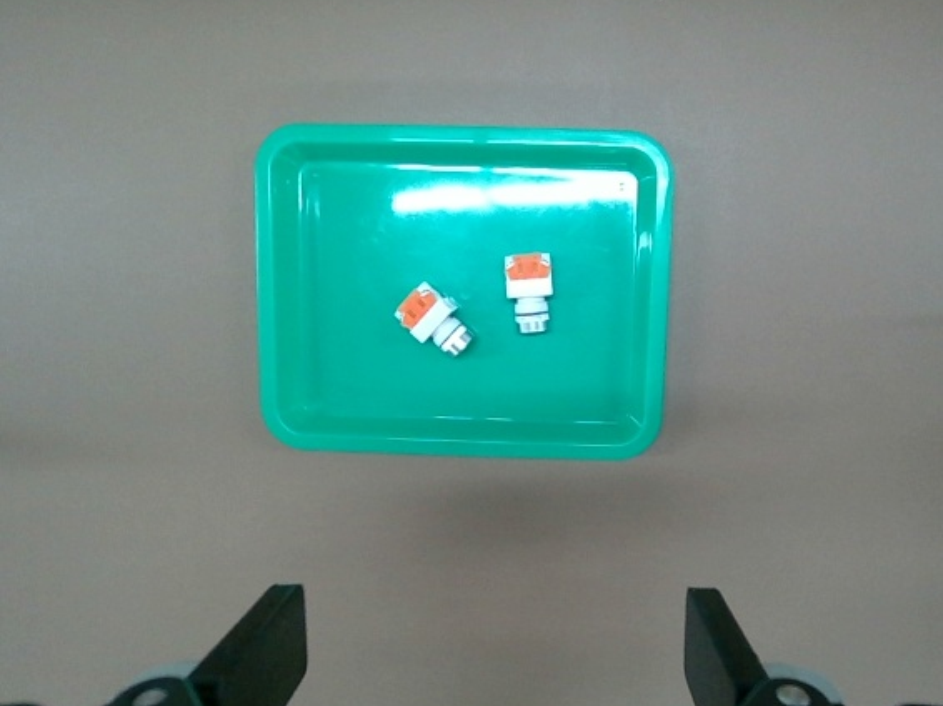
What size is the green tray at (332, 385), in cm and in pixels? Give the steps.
Physical size ≈ 33.1 cm
Edges: (259, 286), (669, 296)
Size in the image = sqrt((669 - 259)^2 + (296 - 286)^2) = 410 px
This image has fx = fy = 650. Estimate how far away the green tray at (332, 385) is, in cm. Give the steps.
Depth = focal length * physical size / size in the image = 650 * 33.1 / 410 = 52.5 cm
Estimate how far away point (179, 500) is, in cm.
57.4
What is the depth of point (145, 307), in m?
0.55
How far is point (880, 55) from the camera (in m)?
0.52
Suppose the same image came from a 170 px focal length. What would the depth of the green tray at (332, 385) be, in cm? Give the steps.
Depth = focal length * physical size / size in the image = 170 * 33.1 / 410 = 13.7 cm
